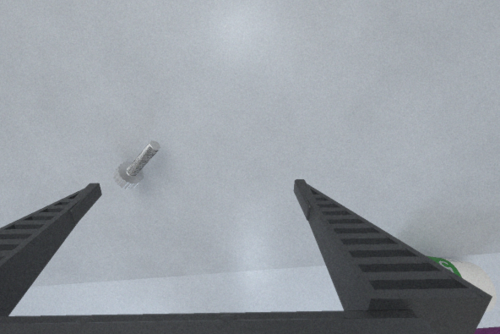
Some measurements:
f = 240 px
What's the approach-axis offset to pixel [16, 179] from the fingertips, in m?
0.06 m.

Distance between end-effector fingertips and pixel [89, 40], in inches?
4 in.

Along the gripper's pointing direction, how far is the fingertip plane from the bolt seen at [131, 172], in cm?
3 cm.

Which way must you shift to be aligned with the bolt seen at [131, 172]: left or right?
Left.

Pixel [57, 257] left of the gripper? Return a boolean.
True

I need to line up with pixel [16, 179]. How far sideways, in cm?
16 cm left.

